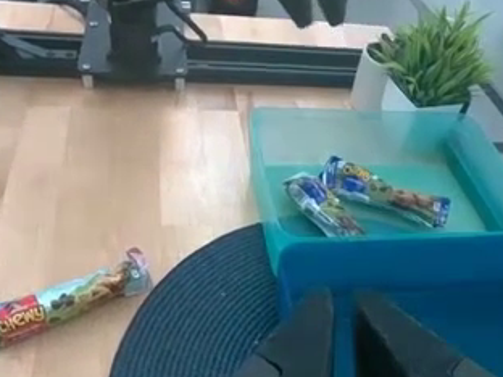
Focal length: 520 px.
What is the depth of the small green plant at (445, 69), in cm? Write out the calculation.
Actual size ~ 10.4 cm
Edge pixels: (421, 18), (461, 103)
Apparent size = sqrt((461 - 421)**2 + (103 - 18)**2) = 94 px
Depth = focal length * actual size / apparent size = 520 * 10.4 / 94 = 57.5 cm
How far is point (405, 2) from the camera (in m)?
3.627
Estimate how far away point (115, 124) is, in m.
0.596
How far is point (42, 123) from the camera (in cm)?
57.7
